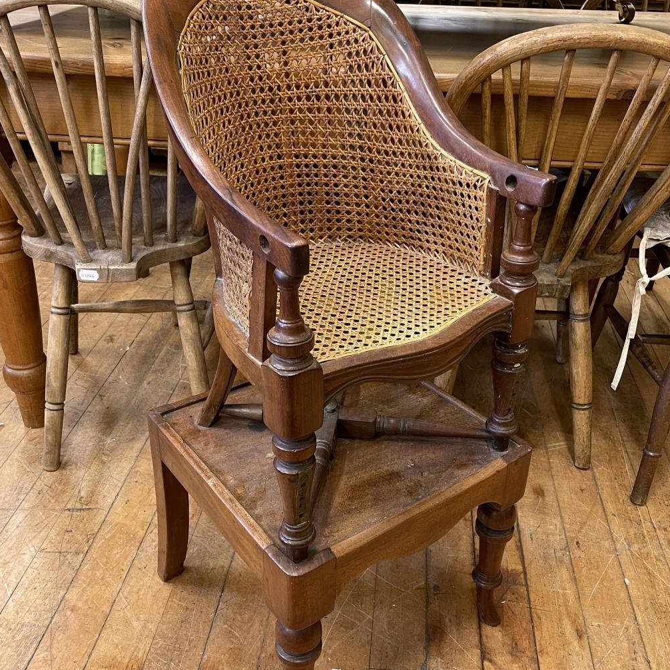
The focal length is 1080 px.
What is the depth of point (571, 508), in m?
1.856
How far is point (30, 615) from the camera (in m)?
1.606
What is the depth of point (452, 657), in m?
1.569
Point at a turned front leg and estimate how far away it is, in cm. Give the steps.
Position in the image: (294, 415)
Endpoints: (286, 274), (298, 559)
Apparent size = √((298 − 286)² + (559 − 274)²) = 285 px
Real size ≈ 32.6 cm
Depth = focal length × real size / apparent size = 1080 × 32.6 / 285 = 123.5 cm
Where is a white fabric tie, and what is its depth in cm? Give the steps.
Position in the image: (640, 294)
Endpoints: (610, 385), (662, 240)
Apparent size = √((662 − 610)² + (385 − 240)²) = 154 px
Real size ≈ 25.7 cm
Depth = focal length × real size / apparent size = 1080 × 25.7 / 154 = 180.2 cm
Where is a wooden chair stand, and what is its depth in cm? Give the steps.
Position in the image: (356, 515)
Endpoints: (158, 523), (524, 481)
Apparent size = √((524 − 158)² + (523 − 481)²) = 368 px
Real size ≈ 50.0 cm
Depth = focal length × real size / apparent size = 1080 × 50.0 / 368 = 146.7 cm
